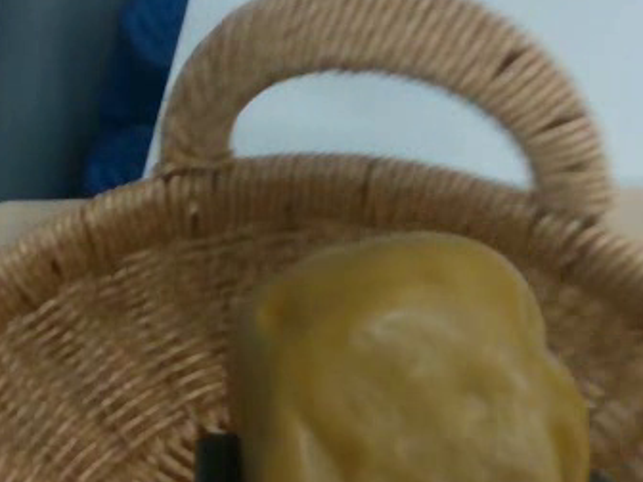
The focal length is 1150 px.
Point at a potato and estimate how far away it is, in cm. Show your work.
Location: (410, 419)
Edges: (243, 452), (588, 452)
Span in the image = 588 - 243 = 345 px
Real span ≈ 4.4 cm
Depth = focal length × real span / span in the image = 1150 × 4.4 / 345 = 14.7 cm
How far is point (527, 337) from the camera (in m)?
0.15
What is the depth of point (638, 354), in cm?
27.8
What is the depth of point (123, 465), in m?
0.33
